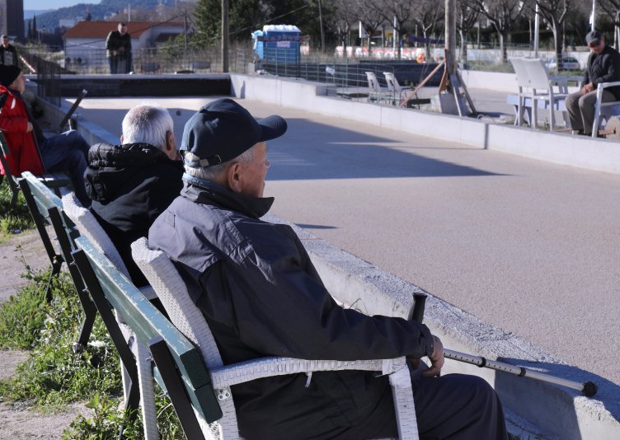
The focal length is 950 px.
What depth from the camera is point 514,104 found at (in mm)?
15228

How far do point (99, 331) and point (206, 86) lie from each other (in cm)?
2207

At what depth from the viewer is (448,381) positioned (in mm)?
3002

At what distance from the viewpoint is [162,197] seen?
14.8 ft

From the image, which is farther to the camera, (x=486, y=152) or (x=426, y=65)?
(x=426, y=65)

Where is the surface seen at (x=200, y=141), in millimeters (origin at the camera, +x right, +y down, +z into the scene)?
(-336, -242, 2922)

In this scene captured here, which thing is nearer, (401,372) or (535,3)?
(401,372)

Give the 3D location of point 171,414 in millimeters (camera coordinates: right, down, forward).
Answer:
(-587, 824, 4008)

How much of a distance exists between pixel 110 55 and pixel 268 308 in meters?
29.5

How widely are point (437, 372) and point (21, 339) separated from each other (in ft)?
11.0

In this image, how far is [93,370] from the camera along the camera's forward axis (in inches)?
190

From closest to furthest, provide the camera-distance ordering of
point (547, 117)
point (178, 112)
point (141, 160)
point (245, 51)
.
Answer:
point (141, 160), point (178, 112), point (547, 117), point (245, 51)

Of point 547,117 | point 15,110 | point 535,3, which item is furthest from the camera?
point 535,3

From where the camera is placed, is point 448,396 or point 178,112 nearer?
point 448,396

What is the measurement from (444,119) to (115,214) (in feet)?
32.5

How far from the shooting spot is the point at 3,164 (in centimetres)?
853

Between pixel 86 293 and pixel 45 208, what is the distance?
0.77 meters

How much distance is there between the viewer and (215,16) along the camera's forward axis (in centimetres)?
7319

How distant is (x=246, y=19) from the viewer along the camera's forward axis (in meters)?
73.8

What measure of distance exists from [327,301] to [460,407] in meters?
0.60

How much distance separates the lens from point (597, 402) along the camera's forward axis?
340 centimetres

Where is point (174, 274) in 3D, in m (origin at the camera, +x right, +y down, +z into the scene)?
(-0.38, 0.16, 2.69)

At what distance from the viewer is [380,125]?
15.9 m
